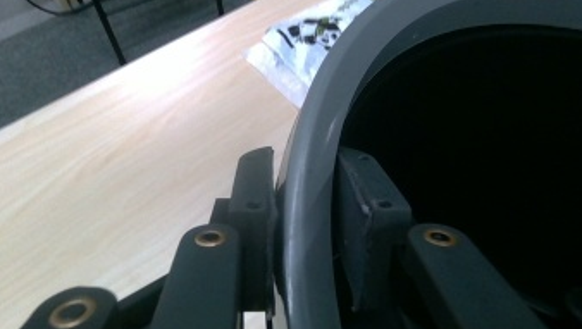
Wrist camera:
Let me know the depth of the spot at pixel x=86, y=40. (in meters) Maybe 1.372 meters.
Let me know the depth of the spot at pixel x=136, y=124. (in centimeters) I'd say 43.2 centimeters.
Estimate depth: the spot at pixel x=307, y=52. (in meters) About 0.513 meters from the camera.
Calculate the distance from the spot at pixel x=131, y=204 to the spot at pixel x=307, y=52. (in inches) approx 11.9 inches
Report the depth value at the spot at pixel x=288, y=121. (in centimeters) Roughly 45.6 centimeters.
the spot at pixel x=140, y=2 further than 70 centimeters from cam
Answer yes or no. yes
